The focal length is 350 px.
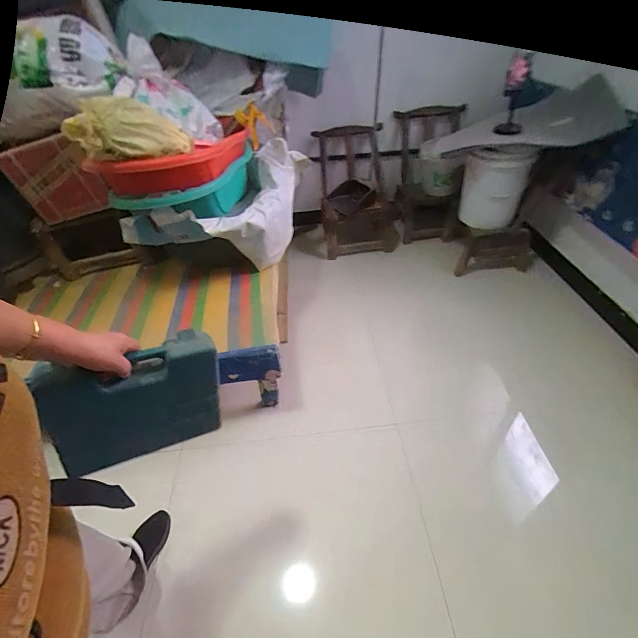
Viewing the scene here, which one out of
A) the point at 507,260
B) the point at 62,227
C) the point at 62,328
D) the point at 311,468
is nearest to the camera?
the point at 62,328

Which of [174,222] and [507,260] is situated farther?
[507,260]

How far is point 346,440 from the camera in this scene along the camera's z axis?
128.5cm

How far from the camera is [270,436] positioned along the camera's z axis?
1.32 m

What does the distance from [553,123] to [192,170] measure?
171.9cm

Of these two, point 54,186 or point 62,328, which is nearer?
point 62,328

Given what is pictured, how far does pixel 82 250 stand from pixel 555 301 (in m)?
2.35

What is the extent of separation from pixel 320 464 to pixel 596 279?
1.46m

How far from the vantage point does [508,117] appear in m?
1.97

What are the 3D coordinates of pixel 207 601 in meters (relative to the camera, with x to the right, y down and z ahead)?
(-0.330, 0.831, 1.024)

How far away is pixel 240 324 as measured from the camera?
136.2cm

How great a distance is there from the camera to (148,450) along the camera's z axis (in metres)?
0.68

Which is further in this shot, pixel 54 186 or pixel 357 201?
pixel 357 201

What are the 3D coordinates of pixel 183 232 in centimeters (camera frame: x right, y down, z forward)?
(-47.0, -29.9, 120.6)

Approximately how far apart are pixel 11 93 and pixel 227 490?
1442 millimetres

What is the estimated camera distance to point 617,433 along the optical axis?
159.0 cm

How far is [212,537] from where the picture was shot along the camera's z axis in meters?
1.13

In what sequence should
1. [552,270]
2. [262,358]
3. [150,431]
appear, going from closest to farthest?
[150,431] → [262,358] → [552,270]

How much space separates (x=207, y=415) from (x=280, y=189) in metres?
1.00

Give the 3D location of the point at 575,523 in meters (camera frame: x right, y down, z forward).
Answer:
(1.179, 0.939, 1.595)

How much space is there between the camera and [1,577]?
0.18 metres

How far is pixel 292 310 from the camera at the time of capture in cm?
192.4

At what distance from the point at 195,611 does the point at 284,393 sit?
0.71 meters
